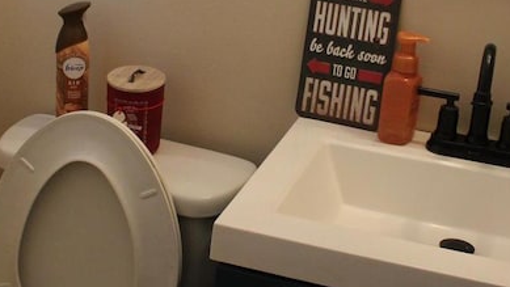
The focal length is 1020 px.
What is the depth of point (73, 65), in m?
1.862
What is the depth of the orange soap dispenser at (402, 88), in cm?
171.6
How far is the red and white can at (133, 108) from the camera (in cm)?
181.2
